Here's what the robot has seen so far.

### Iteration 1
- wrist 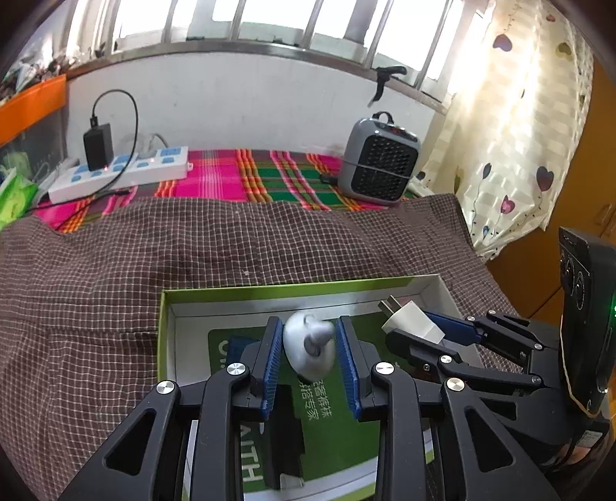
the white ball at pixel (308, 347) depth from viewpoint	117 mm
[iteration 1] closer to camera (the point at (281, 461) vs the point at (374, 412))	the point at (374, 412)

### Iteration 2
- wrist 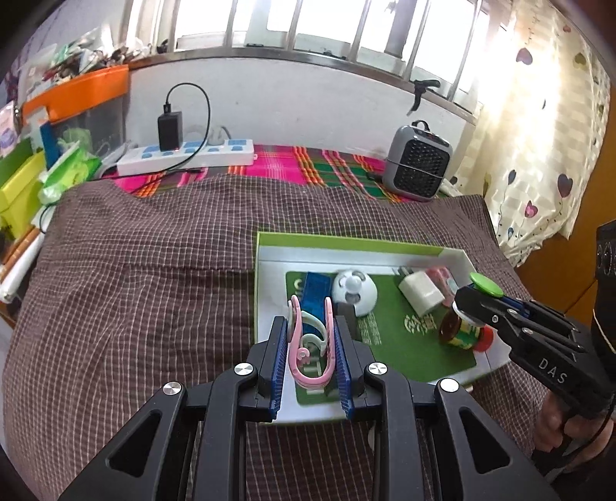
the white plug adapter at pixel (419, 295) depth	206 mm
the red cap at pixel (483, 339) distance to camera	170 mm
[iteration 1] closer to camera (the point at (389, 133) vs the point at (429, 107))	the point at (389, 133)
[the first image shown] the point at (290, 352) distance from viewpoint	121 mm
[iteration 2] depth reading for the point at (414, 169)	355 mm
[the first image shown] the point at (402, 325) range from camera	147 mm
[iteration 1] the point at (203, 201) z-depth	230 mm
